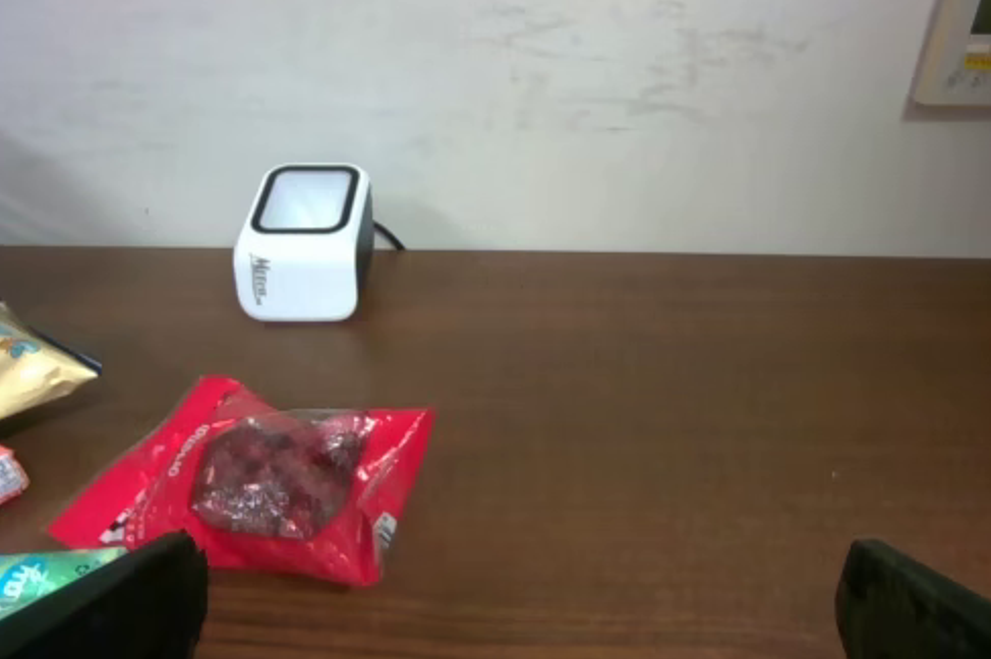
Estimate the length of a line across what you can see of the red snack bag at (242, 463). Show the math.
True span ≈ 8.5 cm
Edges: (228, 566), (252, 394)
Apparent span = √((252 - 228)² + (566 - 394)²) = 174 px
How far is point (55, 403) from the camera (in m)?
0.410
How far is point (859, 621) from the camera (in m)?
0.089
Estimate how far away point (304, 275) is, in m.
0.482
